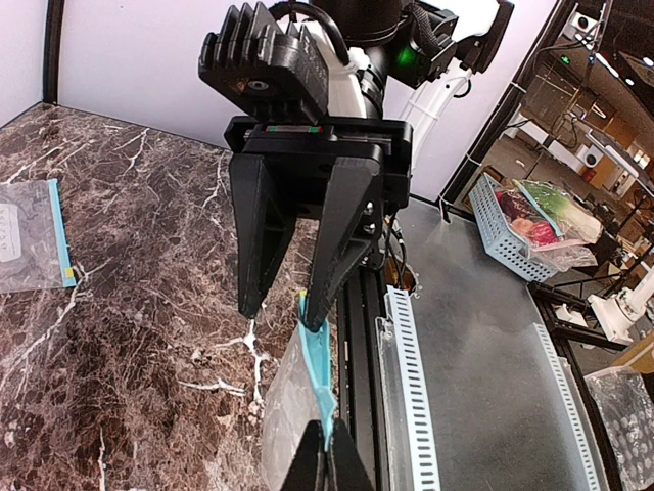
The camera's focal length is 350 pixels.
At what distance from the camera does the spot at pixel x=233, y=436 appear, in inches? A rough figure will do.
12 in
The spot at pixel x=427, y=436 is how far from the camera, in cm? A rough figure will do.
37 cm
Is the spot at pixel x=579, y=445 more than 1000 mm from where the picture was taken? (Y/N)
N
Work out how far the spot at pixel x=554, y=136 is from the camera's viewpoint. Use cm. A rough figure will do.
64 cm
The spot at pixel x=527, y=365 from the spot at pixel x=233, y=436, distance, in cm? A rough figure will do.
52 cm
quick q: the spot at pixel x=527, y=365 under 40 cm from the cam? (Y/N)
N
